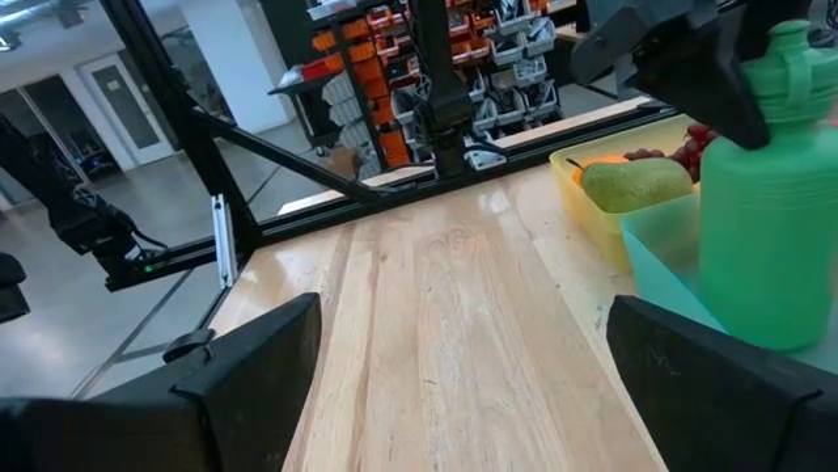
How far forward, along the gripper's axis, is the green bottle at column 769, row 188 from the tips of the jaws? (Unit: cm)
The axial distance from the jaws to the green bottle at column 769, row 188 is 12.4 cm.
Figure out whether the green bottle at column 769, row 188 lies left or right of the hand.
With respect to the fingers, the green bottle at column 769, row 188 is located on the right.
